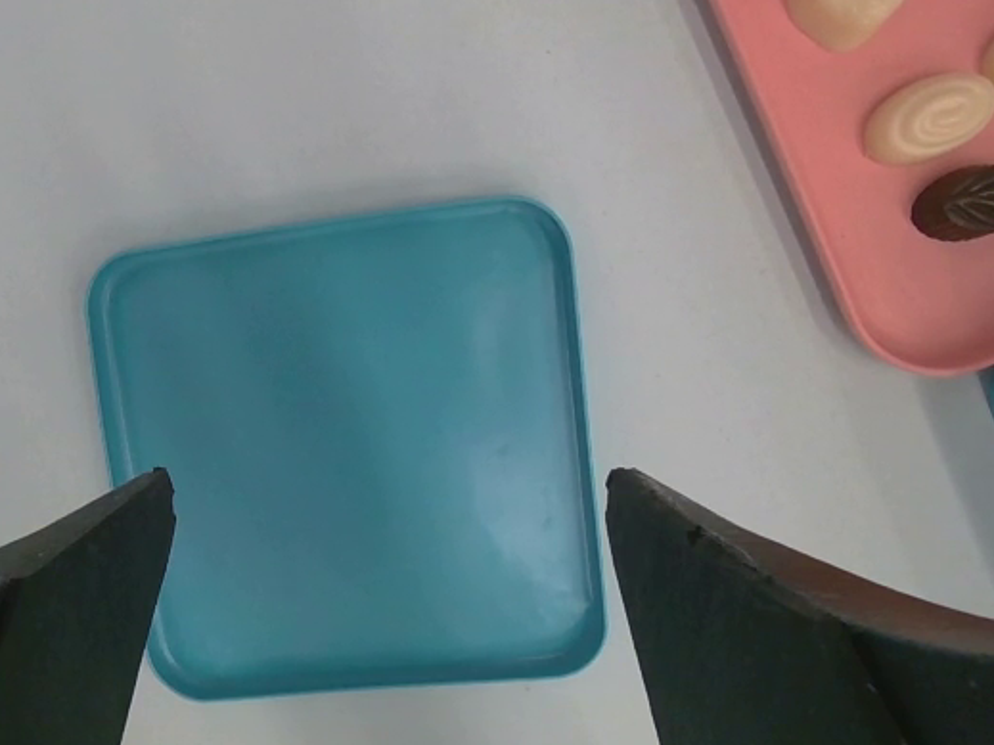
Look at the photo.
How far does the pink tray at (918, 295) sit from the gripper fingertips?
23.0 centimeters.
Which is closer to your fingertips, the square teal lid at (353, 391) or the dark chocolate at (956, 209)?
The square teal lid.
